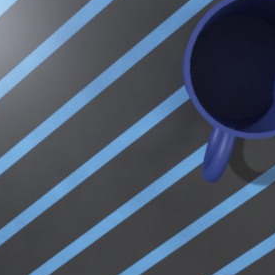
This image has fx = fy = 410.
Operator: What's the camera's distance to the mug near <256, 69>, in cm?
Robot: The camera is 29 centimetres from the mug near <256, 69>.
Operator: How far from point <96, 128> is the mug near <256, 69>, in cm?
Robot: My estimate is 12 centimetres.
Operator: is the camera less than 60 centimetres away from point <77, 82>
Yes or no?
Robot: yes
